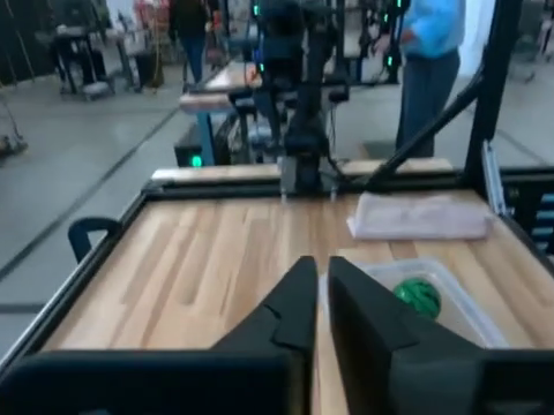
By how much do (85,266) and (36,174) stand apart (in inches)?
119.66

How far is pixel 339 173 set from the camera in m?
0.830

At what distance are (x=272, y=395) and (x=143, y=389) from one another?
12mm

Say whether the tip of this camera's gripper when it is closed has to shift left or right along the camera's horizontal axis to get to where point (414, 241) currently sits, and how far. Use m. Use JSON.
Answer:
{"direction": "right", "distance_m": 0.233}

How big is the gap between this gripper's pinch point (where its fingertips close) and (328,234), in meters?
0.592

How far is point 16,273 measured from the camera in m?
2.002

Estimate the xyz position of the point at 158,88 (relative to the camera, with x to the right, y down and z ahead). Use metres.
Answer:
(-1.586, -1.606, 5.100)

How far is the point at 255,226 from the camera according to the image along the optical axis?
0.732m

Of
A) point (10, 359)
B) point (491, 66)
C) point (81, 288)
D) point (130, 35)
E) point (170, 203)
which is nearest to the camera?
point (10, 359)

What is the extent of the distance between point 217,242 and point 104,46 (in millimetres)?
5215

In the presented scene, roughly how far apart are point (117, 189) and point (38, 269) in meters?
0.915

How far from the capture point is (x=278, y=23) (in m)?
0.539

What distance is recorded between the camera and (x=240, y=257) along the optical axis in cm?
64.2

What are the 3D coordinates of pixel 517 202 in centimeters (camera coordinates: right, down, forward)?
(54.2, -1.2, 81.2)

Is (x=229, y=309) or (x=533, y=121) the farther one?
(x=533, y=121)

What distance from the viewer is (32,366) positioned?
0.116ft

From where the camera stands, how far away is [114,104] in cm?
497.3

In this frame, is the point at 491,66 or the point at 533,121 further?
the point at 533,121

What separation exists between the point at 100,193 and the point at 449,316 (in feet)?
9.078

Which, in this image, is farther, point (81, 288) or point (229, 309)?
point (81, 288)

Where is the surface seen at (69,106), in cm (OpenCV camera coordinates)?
(-268.1, -130.9, 494.7)

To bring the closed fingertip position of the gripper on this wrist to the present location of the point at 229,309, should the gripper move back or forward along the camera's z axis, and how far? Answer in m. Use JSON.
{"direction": "forward", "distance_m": 0.421}

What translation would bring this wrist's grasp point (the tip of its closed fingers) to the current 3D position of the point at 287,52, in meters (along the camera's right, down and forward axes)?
(0.001, -0.246, 0.436)

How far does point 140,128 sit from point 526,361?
4.348 metres

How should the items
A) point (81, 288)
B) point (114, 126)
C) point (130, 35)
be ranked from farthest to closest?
point (130, 35) > point (114, 126) > point (81, 288)

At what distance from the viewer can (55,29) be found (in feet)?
14.581

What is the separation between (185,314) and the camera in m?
0.527
